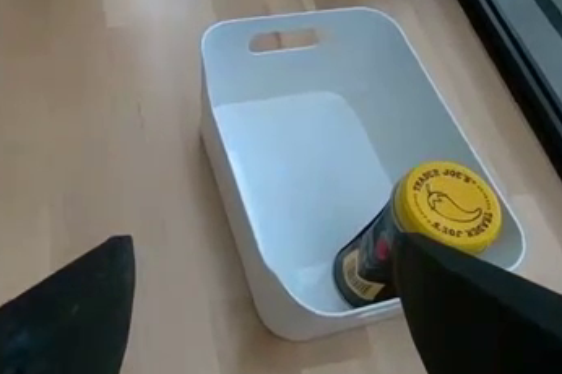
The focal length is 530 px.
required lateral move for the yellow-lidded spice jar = right
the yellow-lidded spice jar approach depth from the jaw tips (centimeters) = 13
